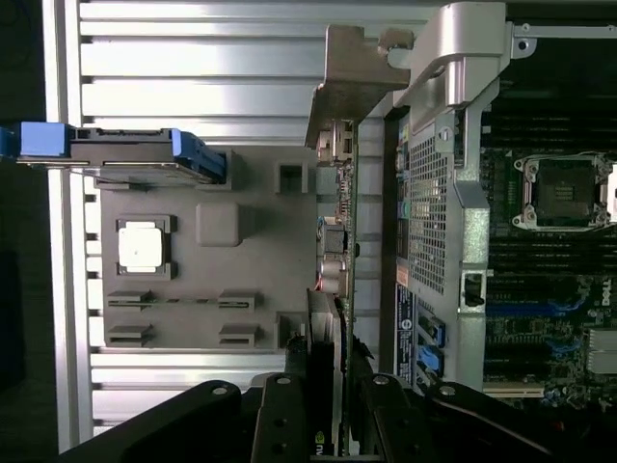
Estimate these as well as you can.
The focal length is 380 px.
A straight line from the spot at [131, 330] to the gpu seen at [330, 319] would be 0.308 m long.
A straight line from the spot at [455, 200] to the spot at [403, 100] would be 0.123 m long.
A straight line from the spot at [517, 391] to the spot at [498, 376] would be 0.020 m long.
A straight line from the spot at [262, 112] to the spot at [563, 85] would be 0.277 m long.
